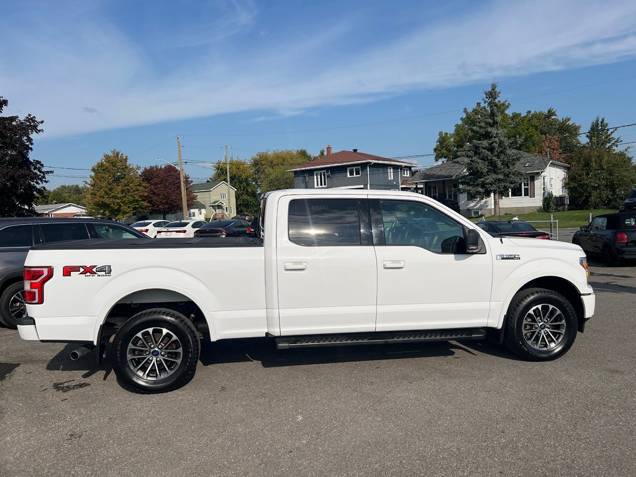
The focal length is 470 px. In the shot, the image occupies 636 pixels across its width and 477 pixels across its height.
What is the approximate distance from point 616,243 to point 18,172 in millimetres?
26090

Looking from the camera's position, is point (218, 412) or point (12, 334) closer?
point (218, 412)

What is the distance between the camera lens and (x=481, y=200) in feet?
140

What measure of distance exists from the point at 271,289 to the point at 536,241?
3.19m

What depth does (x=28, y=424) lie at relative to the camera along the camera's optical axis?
420cm

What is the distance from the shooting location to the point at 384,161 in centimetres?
5119

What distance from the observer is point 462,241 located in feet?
17.0

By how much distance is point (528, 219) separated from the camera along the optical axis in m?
34.8

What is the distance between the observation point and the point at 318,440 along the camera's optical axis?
374 cm

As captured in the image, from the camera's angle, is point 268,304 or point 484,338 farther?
point 484,338

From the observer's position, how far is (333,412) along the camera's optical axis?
4.23 metres

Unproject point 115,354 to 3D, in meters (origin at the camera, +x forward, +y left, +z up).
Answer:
(4.65, 2.00, -1.14)

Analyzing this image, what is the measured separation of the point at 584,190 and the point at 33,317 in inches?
1717

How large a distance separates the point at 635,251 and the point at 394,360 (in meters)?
9.95

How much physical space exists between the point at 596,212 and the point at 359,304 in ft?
120

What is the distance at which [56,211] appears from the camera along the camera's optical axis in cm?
7850

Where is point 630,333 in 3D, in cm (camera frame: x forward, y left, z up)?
(644, -426, -129)

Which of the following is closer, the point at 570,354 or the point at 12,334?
the point at 570,354

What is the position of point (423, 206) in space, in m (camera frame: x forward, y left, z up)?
(5.24, -1.17, 0.35)

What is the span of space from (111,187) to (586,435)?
5108 centimetres

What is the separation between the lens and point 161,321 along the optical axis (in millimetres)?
4711

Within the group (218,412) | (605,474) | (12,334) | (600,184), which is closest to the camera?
(605,474)

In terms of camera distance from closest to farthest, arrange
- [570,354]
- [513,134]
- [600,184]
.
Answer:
[570,354] < [600,184] < [513,134]
